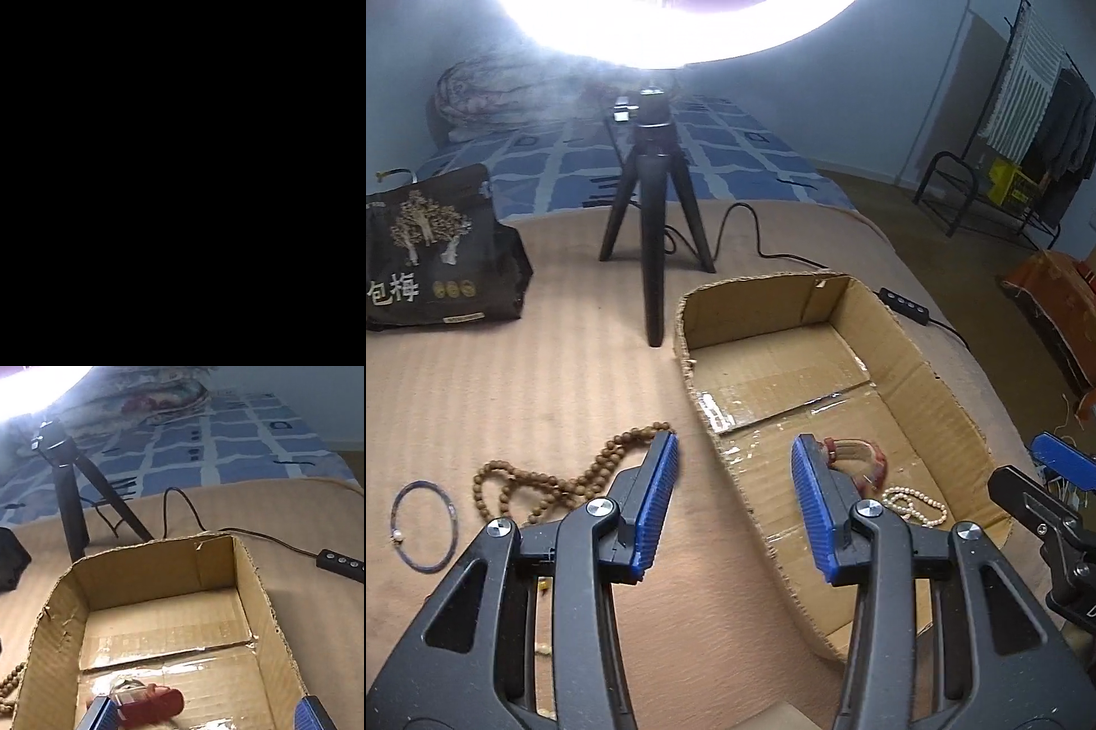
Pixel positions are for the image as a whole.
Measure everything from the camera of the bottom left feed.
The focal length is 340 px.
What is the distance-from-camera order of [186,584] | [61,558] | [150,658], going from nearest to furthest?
[150,658] → [186,584] → [61,558]

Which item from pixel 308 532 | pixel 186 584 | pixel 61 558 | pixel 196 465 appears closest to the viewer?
pixel 186 584

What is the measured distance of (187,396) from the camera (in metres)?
1.007

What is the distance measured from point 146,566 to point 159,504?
0.219 metres

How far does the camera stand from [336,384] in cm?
133.6

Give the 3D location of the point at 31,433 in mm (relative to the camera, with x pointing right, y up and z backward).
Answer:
(-516, 411, -1046)

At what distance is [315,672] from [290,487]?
1.085 feet

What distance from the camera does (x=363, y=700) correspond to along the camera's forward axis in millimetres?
205

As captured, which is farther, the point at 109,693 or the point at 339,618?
the point at 339,618

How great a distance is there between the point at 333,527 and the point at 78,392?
0.929 m

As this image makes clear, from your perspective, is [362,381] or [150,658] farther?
[362,381]

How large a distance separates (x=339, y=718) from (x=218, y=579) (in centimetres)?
17.1

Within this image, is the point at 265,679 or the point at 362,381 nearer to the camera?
the point at 265,679

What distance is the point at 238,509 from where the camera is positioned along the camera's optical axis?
1.520 feet

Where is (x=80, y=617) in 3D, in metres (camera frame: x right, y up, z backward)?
(-0.099, -0.064, -0.313)

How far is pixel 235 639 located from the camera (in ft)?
0.886

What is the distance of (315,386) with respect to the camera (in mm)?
1359

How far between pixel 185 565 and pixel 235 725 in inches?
6.15

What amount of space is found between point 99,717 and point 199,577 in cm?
23.4

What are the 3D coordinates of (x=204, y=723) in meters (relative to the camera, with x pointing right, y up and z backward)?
(0.015, -0.121, -0.214)

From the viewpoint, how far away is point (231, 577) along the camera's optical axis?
32.1 cm

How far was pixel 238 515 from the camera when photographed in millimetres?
451

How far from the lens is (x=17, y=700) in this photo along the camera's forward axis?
0.189 meters
